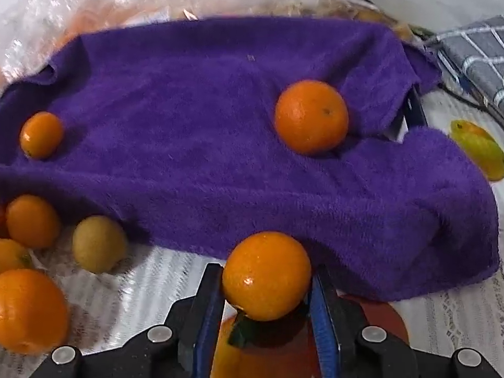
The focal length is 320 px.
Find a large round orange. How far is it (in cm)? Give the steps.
Position in the image: (310, 113)
Edge pixels: (274, 117), (348, 117)
Size in the image = 348 − 274 = 74 px
Physical size ≈ 4.0 cm
Depth = focal length × physical size ÷ size in the image = 320 × 4.0 ÷ 74 = 17.3 cm
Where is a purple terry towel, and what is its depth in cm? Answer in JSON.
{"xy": [171, 146], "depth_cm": 19.6}
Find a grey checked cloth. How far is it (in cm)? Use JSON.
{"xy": [475, 54], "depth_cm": 21.1}
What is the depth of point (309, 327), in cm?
12.4
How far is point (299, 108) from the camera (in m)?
0.163
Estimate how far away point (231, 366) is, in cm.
11.4
